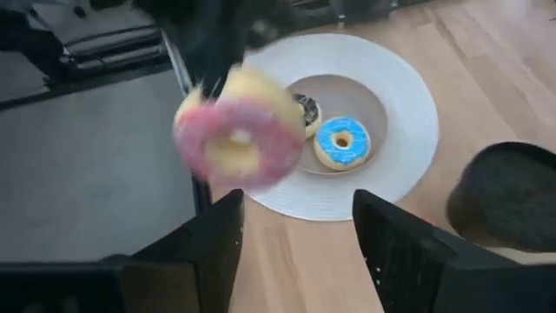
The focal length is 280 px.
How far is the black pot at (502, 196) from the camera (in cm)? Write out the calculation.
True span ≈ 11.7 cm
Edges: (501, 143), (501, 245)
Apparent span = 245 - 143 = 102 px
Distance = focal length × true span / apparent span = 280 × 11.7 / 102 = 32.1 cm
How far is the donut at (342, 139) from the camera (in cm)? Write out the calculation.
True span ≈ 8.0 cm
Edges: (323, 163), (361, 125)
Apparent span = √((361 - 323)² + (163 - 125)²) = 54 px
Distance = focal length × true span / apparent span = 280 × 8.0 / 54 = 41.5 cm
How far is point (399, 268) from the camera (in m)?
0.077
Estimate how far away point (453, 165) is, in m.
0.419
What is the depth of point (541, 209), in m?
0.299
